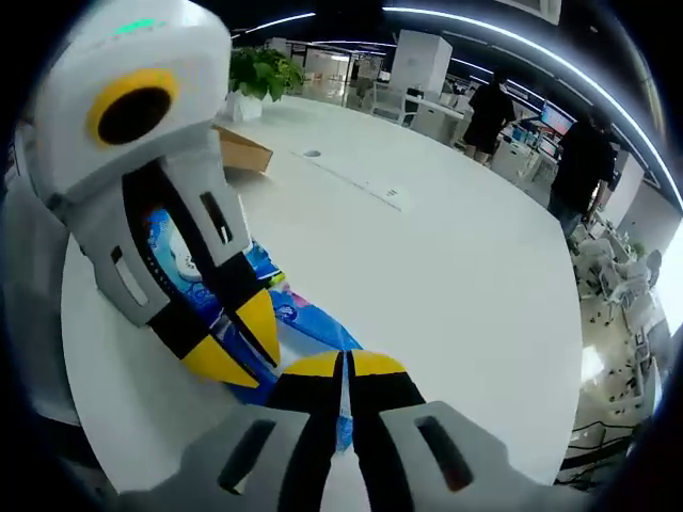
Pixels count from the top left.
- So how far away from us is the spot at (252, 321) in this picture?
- 10 cm
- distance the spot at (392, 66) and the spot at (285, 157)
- 585 cm
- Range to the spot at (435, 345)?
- 21 cm
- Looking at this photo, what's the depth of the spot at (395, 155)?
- 56 cm
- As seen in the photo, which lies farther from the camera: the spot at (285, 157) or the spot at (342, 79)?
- the spot at (342, 79)
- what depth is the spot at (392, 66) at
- 405 cm
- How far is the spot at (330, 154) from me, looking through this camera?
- 49 cm
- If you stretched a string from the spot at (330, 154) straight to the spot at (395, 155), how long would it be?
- 19 cm
